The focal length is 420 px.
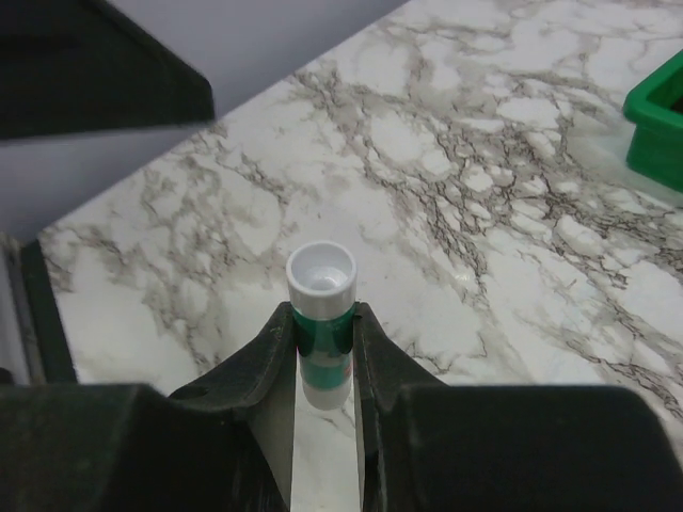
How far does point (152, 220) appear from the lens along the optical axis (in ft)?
1.389

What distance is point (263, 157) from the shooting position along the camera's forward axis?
439 millimetres

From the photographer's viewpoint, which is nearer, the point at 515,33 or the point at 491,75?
the point at 491,75

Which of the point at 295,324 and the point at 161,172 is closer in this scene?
the point at 295,324

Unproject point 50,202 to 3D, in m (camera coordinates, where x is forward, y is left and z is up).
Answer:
(0.477, 0.338, 0.065)

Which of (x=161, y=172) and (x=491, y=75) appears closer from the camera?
(x=491, y=75)

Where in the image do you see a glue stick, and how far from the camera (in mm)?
(320, 309), 114 mm

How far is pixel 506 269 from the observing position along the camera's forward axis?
0.996ft

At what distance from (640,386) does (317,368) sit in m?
0.212

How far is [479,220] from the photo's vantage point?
1.091 ft

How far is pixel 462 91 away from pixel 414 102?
0.050 metres

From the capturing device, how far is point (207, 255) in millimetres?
379

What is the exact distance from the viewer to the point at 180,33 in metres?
0.454

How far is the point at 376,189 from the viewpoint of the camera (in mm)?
377

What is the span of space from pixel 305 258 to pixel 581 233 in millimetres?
264

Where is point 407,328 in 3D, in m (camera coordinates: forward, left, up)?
(0.296, -0.044, -0.049)

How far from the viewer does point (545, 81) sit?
40.6cm

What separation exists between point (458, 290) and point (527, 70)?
26.5 cm
